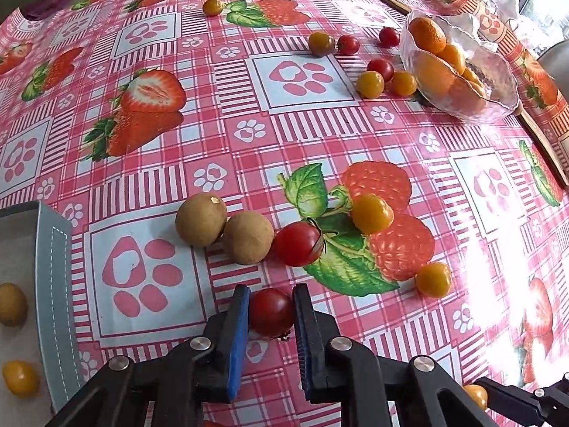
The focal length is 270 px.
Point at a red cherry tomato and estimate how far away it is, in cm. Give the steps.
Pixel: (272, 312)
Edge pixels: (272, 287), (272, 339)
Size in the image = 339 - 287 = 52 px
Real size ≈ 2.2 cm
Distance from the camera = focal length * real size / size in the image = 270 * 2.2 / 52 = 11.4 cm
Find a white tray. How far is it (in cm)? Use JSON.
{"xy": [53, 256], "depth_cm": 11.0}
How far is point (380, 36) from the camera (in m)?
0.205
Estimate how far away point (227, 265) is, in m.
0.135
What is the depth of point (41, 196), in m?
0.142
